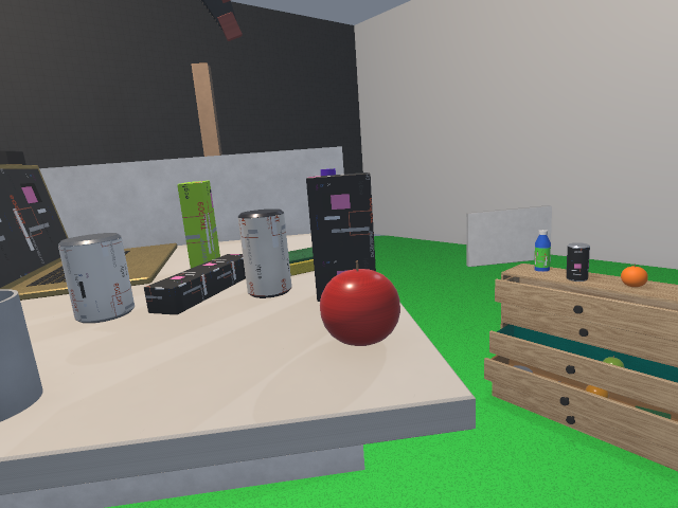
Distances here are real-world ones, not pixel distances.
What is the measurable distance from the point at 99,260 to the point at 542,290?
1.322 metres

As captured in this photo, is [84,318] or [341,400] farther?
[84,318]

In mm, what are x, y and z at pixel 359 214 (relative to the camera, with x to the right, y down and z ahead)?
(27, -51, 535)

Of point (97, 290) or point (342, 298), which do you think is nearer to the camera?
point (342, 298)

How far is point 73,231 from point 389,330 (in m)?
0.984

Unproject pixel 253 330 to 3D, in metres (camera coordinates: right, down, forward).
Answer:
(-0.099, 0.089, 0.482)

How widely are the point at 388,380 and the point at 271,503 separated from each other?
1.068 meters

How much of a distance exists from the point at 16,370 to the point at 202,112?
2.194 m

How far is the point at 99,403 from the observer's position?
35.0 centimetres

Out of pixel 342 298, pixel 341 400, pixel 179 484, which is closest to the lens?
pixel 341 400

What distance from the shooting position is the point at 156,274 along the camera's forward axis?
0.770 meters

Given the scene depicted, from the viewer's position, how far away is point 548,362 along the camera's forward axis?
54.86 inches

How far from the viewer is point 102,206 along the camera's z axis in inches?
41.33

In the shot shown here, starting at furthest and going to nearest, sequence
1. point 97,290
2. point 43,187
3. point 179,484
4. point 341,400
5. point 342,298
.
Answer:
1. point 179,484
2. point 43,187
3. point 97,290
4. point 342,298
5. point 341,400

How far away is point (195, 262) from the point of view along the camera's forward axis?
0.722 m

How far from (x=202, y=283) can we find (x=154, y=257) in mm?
354

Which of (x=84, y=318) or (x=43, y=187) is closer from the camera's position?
(x=84, y=318)

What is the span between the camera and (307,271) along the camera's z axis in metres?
0.719

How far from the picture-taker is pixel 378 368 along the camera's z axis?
1.222 ft

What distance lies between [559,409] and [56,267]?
1539mm

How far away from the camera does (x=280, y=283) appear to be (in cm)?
59.6

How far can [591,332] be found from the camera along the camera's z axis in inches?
53.40

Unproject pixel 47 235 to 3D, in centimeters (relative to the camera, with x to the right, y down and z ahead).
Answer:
(-63.4, -4.0, 90.2)
